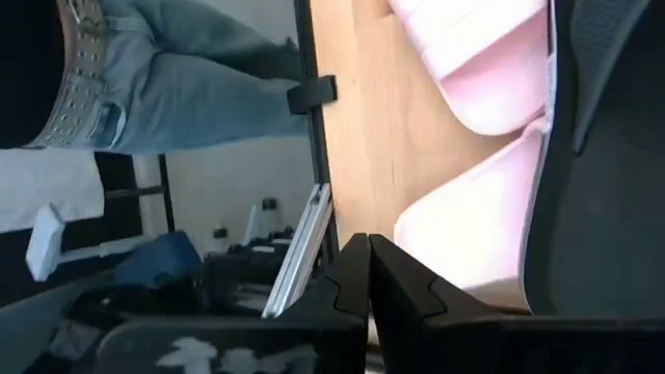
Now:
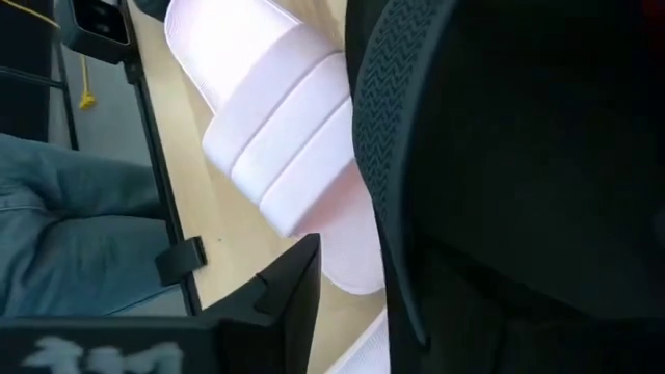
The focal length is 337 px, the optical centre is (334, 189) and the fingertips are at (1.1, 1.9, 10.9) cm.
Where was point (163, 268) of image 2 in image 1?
[294, 99]
